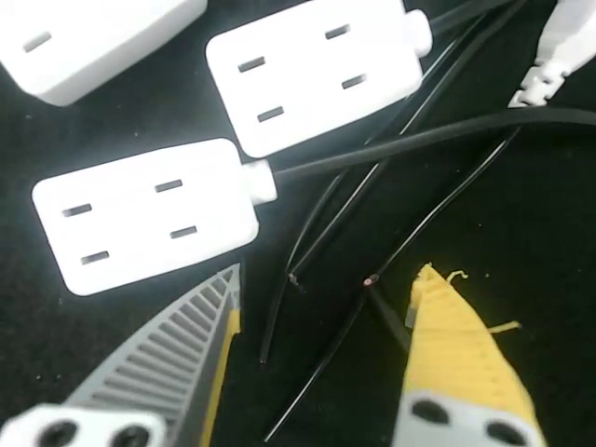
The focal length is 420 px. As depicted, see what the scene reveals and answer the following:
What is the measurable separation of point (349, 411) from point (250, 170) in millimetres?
86

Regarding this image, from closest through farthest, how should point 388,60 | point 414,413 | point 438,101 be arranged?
1. point 414,413
2. point 388,60
3. point 438,101

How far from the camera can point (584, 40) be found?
11.9 cm

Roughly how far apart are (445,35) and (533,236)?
6.9 centimetres

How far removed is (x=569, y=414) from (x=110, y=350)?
158 mm

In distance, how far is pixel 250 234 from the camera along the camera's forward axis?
4.28 inches

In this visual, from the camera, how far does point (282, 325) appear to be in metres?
0.132

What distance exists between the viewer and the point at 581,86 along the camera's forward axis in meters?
0.132

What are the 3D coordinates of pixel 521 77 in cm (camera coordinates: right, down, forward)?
(7.1, -4.3, 12.9)

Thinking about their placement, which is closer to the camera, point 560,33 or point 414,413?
point 414,413

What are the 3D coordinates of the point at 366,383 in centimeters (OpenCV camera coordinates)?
(2.6, 5.4, 13.8)

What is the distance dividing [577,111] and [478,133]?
33 millimetres

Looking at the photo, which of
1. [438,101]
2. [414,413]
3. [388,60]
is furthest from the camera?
[438,101]

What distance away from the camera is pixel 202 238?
10.7cm

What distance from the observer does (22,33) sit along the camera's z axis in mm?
94

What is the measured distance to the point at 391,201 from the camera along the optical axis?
13.0 cm

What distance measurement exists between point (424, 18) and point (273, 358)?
106 mm

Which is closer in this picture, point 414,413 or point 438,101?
point 414,413

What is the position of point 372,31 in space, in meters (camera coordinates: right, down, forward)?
(0.020, -0.045, 0.102)

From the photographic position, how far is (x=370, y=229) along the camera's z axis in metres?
0.131

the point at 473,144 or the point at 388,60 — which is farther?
the point at 473,144

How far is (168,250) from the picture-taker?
10.6cm

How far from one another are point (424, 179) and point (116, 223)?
0.089m
